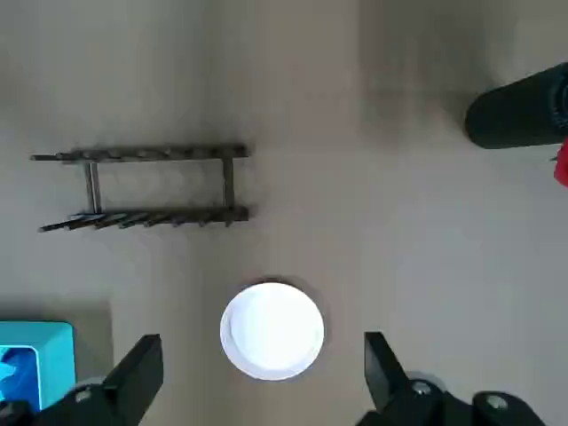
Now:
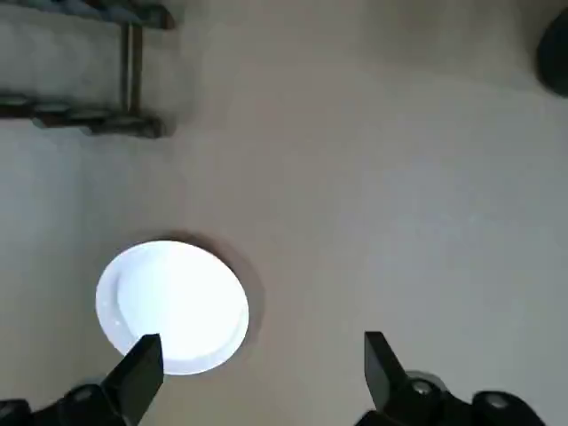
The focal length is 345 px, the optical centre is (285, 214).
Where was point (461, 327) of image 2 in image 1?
[473, 308]
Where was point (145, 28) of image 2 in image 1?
[233, 158]
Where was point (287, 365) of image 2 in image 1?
[357, 360]
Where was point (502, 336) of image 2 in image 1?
[503, 309]
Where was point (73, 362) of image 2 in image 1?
[205, 387]
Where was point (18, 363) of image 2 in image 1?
[167, 394]
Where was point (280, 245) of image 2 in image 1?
[335, 273]
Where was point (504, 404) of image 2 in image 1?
on the gripper
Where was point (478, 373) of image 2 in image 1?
[495, 340]
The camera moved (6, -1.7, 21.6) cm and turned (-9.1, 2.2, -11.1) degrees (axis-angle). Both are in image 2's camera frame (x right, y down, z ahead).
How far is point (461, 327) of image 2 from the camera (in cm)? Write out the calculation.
Same point in image 1: (473, 308)
Lens distortion: small
With the camera's turn undone = (473, 308) rotated by (9.1, -2.2, 11.1) degrees = (435, 281)
Shift in y = 281 − 327 = -46 px
Pixels from centre = 281 − 214 = 67 px
Depth = (focal length × move down − pixels from centre × move ahead) / shift = (345 × (-1.7) − 67 × 21.6) / (-46) = (-586.5 − 1447.2) / (-46) = -2033.7 / (-46) = 44.2 cm
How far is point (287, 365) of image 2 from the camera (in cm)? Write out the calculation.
Same point in image 1: (357, 360)
Lens distortion: small
With the camera's turn undone = (357, 360) rotated by (9.1, -2.2, 11.1) degrees = (317, 308)
Shift in y = 308 − 365 = -57 px
Pixels from centre = 308 − 214 = 94 px
Depth = (focal length × move down − pixels from centre × move ahead) / shift = (345 × (-1.7) − 94 × 21.6) / (-57) = (-586.5 − 2030.4) / (-57) = -2616.9 / (-57) = 45.9 cm
